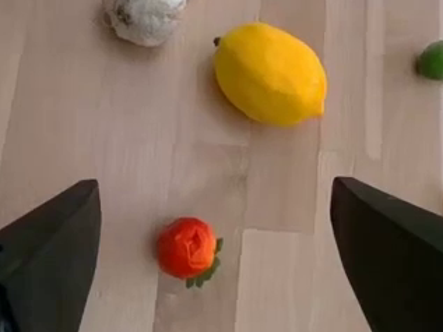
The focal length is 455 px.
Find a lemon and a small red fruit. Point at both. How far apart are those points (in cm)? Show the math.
Lemon: at (268, 74), depth ≈ 24.1 cm
Small red fruit: at (189, 249), depth ≈ 22.8 cm
Difference across the image ≈ 9.9 cm
Depth difference = 24.1 - 22.8 = 1.3 cm
Straight-line distance = √(difference across the image² + depth difference²) = √(9.9² + 1.3²) = 10.0 cm
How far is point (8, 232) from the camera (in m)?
0.078
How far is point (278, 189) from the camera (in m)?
0.279
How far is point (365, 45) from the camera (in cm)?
31.3
